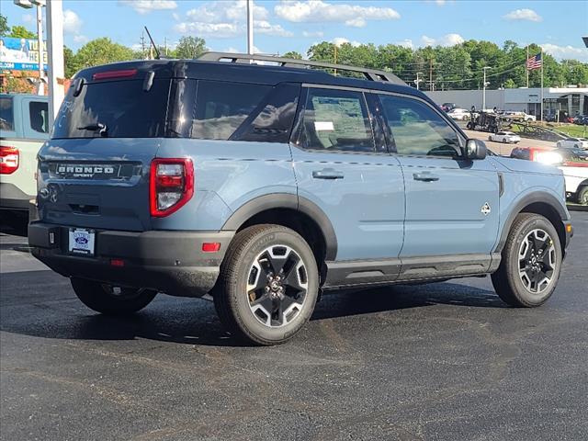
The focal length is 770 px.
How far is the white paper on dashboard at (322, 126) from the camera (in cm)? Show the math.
Edges: (314, 126), (333, 125)
True size ≈ 14.3 cm
Size in pixels = √((333 − 314)² + (126 − 125)²) = 19 px
Depth = focal length × true size ÷ size in pixels = 770 × 14.3 ÷ 19 = 579.5 cm
